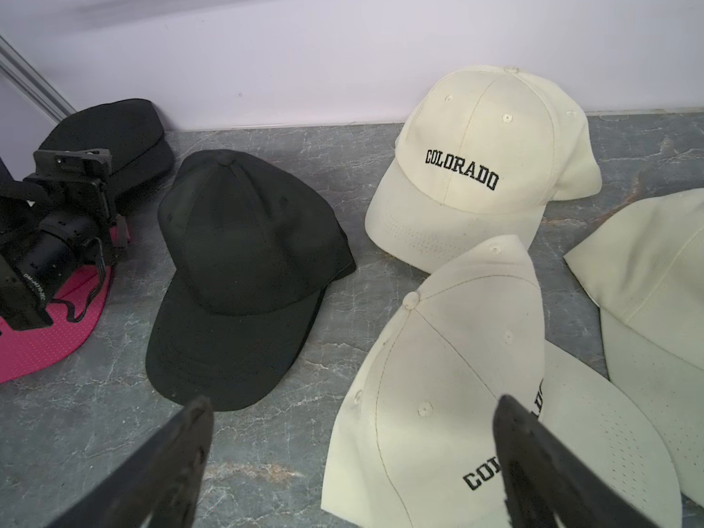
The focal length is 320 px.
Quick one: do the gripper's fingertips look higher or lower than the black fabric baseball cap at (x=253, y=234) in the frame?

Lower.

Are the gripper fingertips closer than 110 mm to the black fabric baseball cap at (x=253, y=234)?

No.

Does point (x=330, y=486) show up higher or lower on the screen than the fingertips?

Lower.

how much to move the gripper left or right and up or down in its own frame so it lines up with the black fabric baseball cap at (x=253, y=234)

Left 85 mm, down 35 mm.

